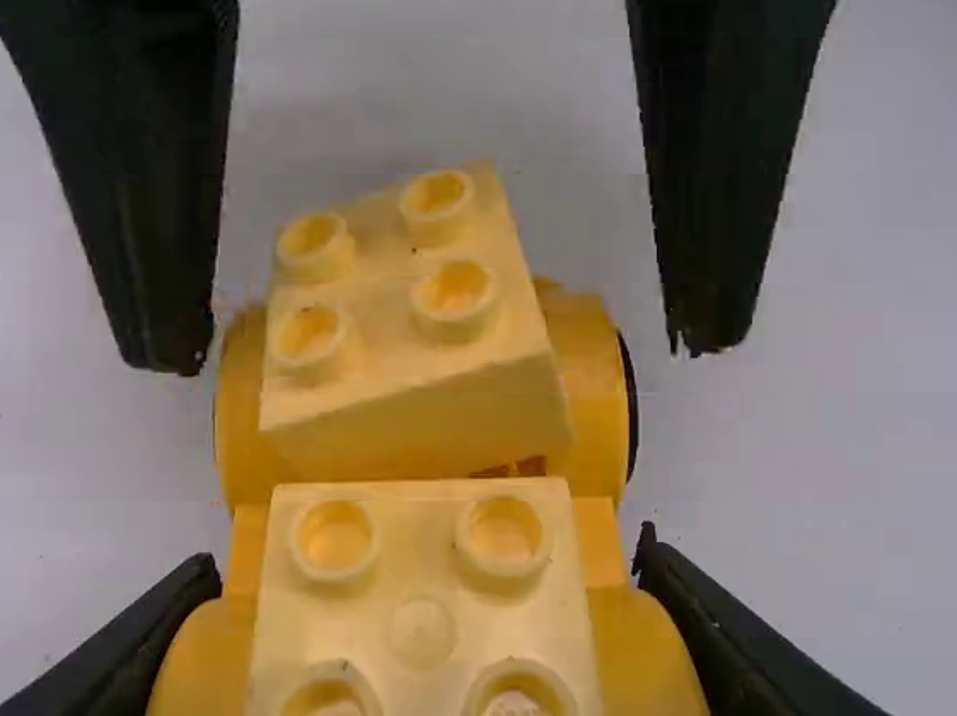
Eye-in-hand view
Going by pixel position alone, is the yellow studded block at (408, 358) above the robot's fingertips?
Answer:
Yes.
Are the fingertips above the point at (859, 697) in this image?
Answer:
Yes.
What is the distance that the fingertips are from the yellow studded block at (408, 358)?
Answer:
About 4 cm.
